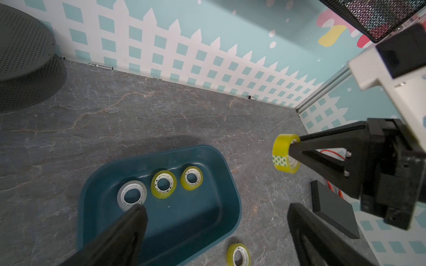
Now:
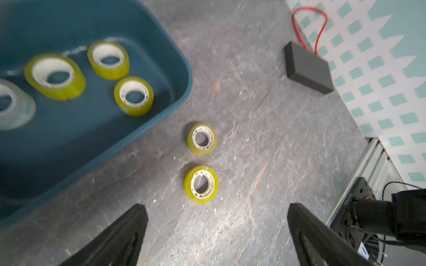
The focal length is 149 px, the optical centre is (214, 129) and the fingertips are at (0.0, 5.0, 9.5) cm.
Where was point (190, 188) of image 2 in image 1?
out of view
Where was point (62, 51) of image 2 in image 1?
[170, 168]
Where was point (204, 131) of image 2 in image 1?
[241, 250]
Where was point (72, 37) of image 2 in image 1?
[178, 161]
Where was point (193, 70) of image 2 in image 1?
[240, 192]
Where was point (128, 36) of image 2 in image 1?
[206, 164]
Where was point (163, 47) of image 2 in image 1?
[229, 182]
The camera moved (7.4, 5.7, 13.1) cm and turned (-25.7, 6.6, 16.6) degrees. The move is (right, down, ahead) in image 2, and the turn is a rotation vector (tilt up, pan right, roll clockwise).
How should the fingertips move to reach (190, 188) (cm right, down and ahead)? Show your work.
Same point in image 1: out of view, so can't triangulate
Depth ≈ 20.3 cm
Right of the camera ≈ -3.3 cm
Down from the camera ≈ 7.6 cm
From the fingertips = (right, down, depth) - fingertips = (-3.3, 7.6, 20.3) - (0.0, 5.0, 9.5) = (-3.3, 2.6, 10.8) cm
Between the fingers? no
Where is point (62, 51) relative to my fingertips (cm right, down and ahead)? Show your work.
Same point in image 1: (170, 168)
Lens distortion: small
Corrected for the turn = (170, 168) rotated by (25.7, -6.6, -16.6) degrees = (156, 115)
Parallax in x = 156 - 62 = 94 px
Pixels from centre = 156 - 214 = -58 px
Depth = (focal length × move right - pixels from centre × move ahead) / parallax = (149 × 7.4 - (-58) × 13.1) / 94 = (1102.6 - (-759.8)) / 94 = 1862.4 / 94 = 19.8 cm
Right of the camera ≈ -20.3 cm
Down from the camera ≈ -9.7 cm
From the fingertips = (right, down, depth) - fingertips = (-20.3, -9.7, 19.8) - (0.0, 5.0, 9.5) = (-20.3, -14.7, 10.3) cm
Between the fingers? no
